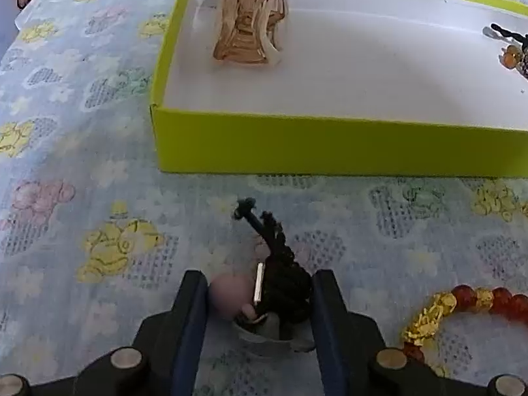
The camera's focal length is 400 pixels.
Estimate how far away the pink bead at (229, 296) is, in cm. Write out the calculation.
True span ≈ 1.4 cm
Edge pixels: (226, 319), (233, 273)
Apparent span = √((233 − 226)² + (319 − 273)²) = 47 px
Distance from the camera = focal length × true span / apparent span = 400 × 1.4 / 47 = 11.9 cm
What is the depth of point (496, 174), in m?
0.164
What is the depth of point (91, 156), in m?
0.163
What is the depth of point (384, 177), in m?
0.164
